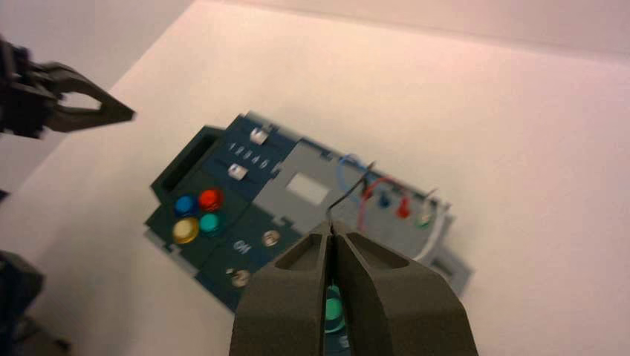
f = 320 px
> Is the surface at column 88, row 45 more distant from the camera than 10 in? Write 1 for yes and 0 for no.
1
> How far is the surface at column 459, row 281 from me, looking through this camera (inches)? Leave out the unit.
13.0
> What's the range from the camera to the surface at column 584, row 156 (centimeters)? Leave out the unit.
38.5
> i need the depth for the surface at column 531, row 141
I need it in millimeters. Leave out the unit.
410
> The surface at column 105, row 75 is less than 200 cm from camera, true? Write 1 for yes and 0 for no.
1
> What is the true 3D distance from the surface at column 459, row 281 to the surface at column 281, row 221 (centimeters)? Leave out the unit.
20.3
